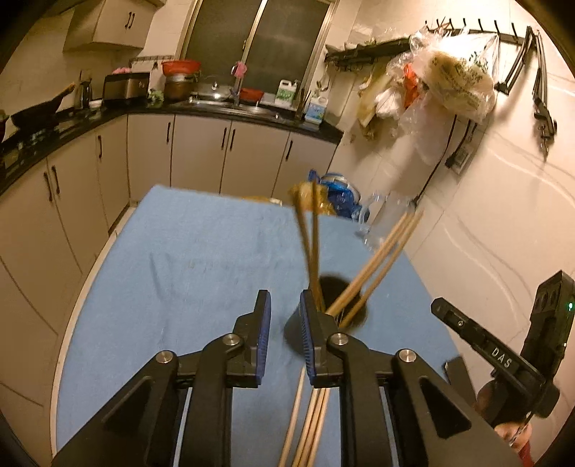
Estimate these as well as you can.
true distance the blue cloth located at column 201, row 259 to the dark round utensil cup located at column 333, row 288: 225 mm.
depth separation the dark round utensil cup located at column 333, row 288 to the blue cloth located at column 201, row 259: 81 mm.
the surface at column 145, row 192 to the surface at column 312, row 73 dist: 1605 mm.
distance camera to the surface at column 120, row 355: 190 mm.
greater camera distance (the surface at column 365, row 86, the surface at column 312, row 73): The surface at column 312, row 73.
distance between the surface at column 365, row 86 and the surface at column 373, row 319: 1182 mm.
